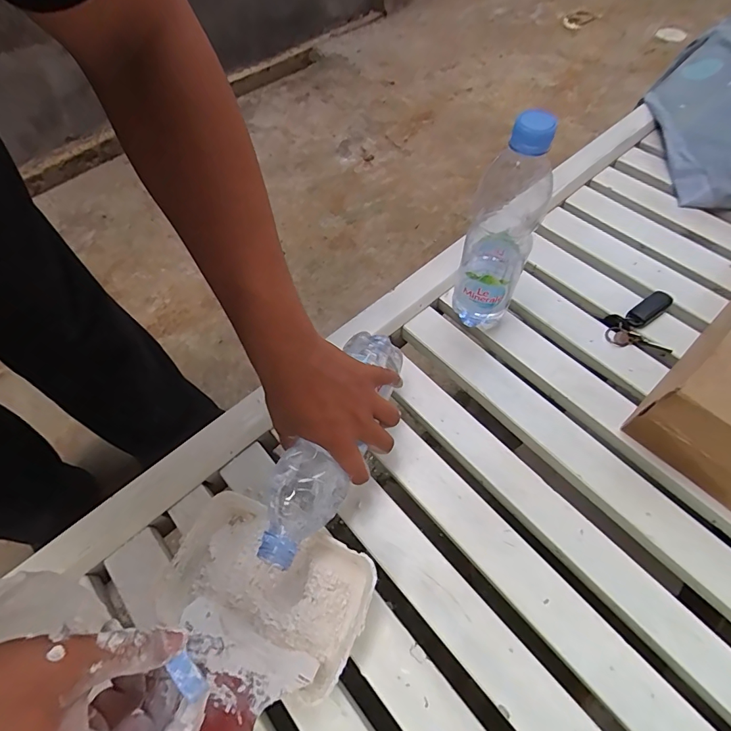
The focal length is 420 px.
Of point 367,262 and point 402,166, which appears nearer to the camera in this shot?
point 367,262

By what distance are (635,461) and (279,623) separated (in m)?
0.382

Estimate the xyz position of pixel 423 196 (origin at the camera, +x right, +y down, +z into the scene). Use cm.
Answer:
(18.3, -53.2, 131.7)

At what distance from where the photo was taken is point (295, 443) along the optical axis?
0.374 m

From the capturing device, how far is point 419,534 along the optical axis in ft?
1.340

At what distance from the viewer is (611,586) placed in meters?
0.378

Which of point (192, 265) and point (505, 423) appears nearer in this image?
point (505, 423)

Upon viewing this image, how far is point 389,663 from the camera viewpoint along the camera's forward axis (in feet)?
1.166

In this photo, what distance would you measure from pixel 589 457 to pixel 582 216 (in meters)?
0.381

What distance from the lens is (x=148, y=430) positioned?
66.7 centimetres

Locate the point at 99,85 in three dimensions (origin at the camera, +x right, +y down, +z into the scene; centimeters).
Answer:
(-16.0, -16.9, 25.3)

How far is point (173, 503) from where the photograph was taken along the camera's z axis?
43.4cm

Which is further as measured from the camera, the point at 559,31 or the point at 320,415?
the point at 559,31

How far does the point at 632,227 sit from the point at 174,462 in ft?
2.248

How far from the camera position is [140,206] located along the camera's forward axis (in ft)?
4.223

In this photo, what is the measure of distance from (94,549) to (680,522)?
0.566 metres

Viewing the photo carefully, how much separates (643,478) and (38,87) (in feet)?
6.147

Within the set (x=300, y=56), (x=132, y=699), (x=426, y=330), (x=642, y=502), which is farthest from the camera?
(x=300, y=56)

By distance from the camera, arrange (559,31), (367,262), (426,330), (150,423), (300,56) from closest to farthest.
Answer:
(426,330)
(150,423)
(367,262)
(300,56)
(559,31)

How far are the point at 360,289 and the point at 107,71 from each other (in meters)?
0.842

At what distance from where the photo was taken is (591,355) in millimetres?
501

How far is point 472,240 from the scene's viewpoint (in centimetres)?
47.6

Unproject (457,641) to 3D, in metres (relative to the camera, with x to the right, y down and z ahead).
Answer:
(0.080, 0.239, 0.364)
